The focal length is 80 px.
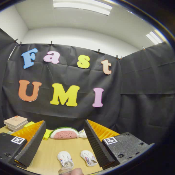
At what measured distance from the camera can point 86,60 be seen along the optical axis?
1.151 meters

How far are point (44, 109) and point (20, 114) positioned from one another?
1.230 feet

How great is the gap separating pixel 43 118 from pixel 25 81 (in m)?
0.626

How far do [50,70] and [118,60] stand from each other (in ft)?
4.144

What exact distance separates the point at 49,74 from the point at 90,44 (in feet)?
3.356

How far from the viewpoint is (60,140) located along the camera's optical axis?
0.561 metres

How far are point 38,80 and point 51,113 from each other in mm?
517

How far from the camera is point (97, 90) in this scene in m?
1.127

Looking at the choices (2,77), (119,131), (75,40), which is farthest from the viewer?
(75,40)

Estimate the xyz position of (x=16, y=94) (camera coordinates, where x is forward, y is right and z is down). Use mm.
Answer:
(708, -901, 106)

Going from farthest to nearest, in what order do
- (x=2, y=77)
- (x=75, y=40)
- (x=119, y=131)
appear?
(x=75, y=40) → (x=119, y=131) → (x=2, y=77)

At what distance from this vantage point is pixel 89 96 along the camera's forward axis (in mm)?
1078

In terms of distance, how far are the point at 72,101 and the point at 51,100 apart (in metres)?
0.274

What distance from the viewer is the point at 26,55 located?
819mm

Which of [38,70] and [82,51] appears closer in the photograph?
[38,70]

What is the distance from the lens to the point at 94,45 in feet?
4.361

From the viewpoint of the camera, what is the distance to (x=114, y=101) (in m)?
1.180

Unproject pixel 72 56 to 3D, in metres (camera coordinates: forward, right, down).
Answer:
(1.071, -0.205, -0.527)

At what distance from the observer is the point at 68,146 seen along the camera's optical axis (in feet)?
1.596

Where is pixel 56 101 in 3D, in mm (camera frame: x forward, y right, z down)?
(916, -383, 207)

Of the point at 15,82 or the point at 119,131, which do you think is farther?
the point at 119,131

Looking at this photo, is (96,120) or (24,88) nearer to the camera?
(24,88)

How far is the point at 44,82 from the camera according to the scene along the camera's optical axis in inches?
35.46
